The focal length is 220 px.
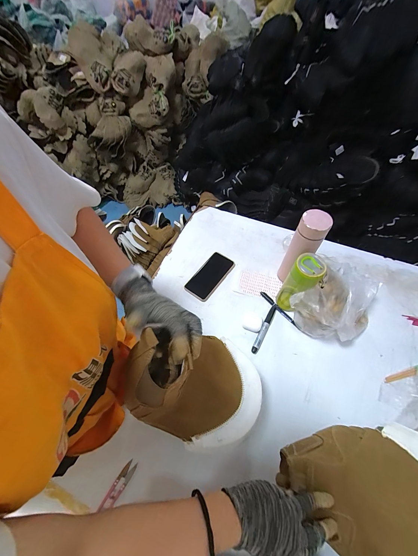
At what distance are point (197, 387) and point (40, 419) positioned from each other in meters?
0.236

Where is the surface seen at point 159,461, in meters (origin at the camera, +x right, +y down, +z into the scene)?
(-0.104, 0.389, 0.473)

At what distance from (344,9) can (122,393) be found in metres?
1.824

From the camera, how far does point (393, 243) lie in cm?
131.0

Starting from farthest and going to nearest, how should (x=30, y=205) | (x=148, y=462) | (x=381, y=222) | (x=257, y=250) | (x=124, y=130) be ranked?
(x=124, y=130)
(x=381, y=222)
(x=257, y=250)
(x=148, y=462)
(x=30, y=205)

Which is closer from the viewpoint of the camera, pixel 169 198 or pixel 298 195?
pixel 298 195

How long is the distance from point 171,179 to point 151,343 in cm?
197.1

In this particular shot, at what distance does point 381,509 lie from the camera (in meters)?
0.341

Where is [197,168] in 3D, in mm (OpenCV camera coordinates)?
(-91, -849, 1730)

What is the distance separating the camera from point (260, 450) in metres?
0.467

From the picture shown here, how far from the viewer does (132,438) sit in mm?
496

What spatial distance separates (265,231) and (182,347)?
0.589 metres

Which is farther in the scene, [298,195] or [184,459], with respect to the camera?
[298,195]

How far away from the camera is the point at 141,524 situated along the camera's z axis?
247mm

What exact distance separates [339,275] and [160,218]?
1.403 meters

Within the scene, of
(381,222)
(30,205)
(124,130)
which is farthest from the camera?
(124,130)

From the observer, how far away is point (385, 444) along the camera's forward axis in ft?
1.289

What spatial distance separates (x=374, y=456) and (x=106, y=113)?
7.519ft

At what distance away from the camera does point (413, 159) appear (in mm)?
1173

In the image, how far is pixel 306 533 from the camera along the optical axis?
0.315m

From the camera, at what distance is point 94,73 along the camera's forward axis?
155.3 cm

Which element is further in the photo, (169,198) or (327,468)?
(169,198)

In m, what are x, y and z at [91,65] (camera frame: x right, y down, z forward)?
(-0.827, -1.495, 1.567)
